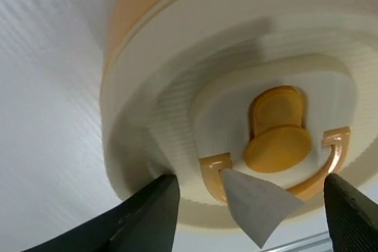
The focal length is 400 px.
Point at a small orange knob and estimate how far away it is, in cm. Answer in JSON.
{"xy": [277, 134], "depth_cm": 12.6}
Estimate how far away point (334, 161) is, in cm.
15.1
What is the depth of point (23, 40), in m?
0.157
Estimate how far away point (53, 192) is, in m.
0.233
